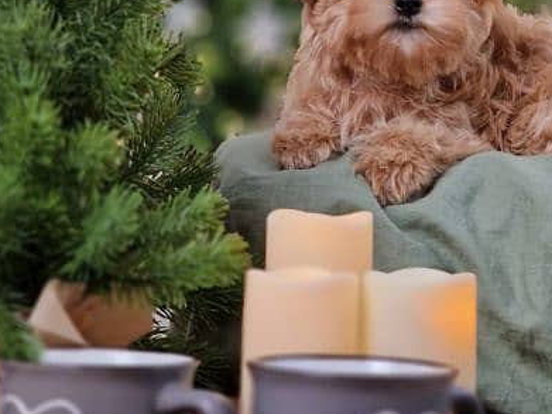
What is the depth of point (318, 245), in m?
1.459
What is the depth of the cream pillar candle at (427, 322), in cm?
140.6
